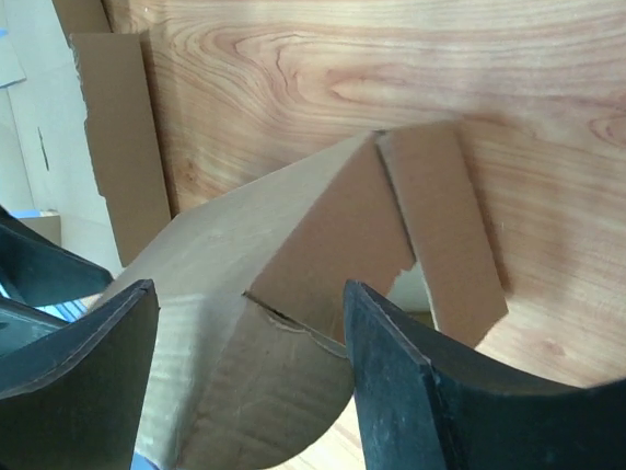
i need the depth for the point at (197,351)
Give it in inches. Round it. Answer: around 5 in
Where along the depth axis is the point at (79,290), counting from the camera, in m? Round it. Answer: around 0.28 m
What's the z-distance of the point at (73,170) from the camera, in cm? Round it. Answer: around 54 cm
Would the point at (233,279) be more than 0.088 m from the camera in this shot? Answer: yes
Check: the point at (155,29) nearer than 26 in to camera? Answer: yes
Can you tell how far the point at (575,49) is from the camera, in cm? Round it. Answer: around 19 cm
